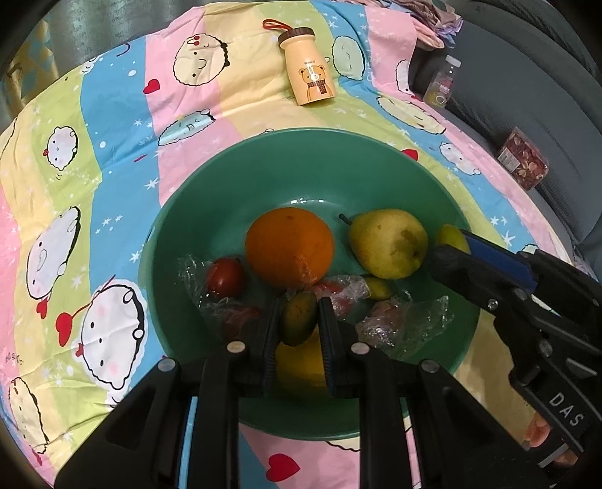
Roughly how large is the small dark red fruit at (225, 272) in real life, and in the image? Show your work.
Real span ≈ 3.0 cm
Endpoints: (224, 257), (228, 297)
Apparent span = √((228 − 224)² + (297 − 257)²) = 40 px
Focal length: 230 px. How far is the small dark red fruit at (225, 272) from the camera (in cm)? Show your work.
Distance from the camera = focal length × real span ÷ apparent span = 230 × 3.0 ÷ 40 = 17.2 cm
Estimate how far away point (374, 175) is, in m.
0.182
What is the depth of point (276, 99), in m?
0.350
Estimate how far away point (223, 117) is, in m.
0.321
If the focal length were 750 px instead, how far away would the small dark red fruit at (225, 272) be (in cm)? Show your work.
Distance from the camera = focal length × real span ÷ apparent span = 750 × 3.0 ÷ 40 = 56.2 cm
